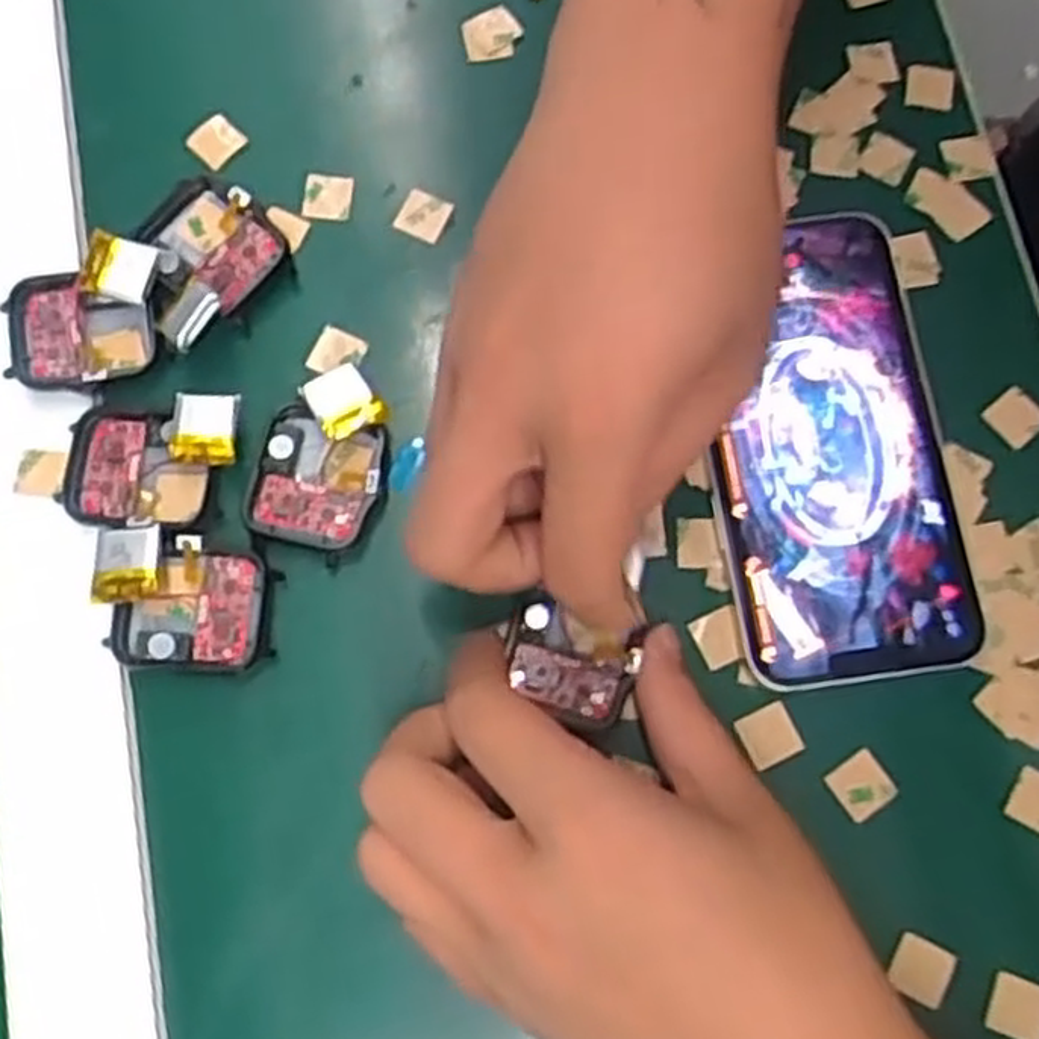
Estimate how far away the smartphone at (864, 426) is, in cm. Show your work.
Edges: (790, 220), (889, 676)
Real span across the view ≈ 14.2 cm
Apparent span = √((889 - 790)² + (676 - 220)²) = 467 px
Focal length ≈ 1080 px
Distance from the camera = focal length × real span / apparent span = 1080 × 14.2 / 467 = 32.8 cm
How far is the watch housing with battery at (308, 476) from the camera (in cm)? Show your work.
Edges: (351, 364), (286, 543)
Real span across the view ≈ 5.7 cm
Apparent span = √((351 - 286)² + (543 - 364)²) = 190 px
Distance from the camera = focal length × real span / apparent span = 1080 × 5.7 / 190 = 32.4 cm
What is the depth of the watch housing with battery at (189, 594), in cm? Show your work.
Edges: (112, 603), (271, 602)
Real span across the view ≈ 4.5 cm
Apparent span = √((271 - 112)² + (603 - 602)²) = 159 px
Distance from the camera = focal length × real span / apparent span = 1080 × 4.5 / 159 = 30.6 cm
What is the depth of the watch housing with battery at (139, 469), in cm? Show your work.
Edges: (67, 459), (234, 459)
Real span across the view ≈ 4.9 cm
Apparent span = 234 - 67 = 167 px
Distance from the camera = focal length × real span / apparent span = 1080 × 4.9 / 167 = 31.7 cm
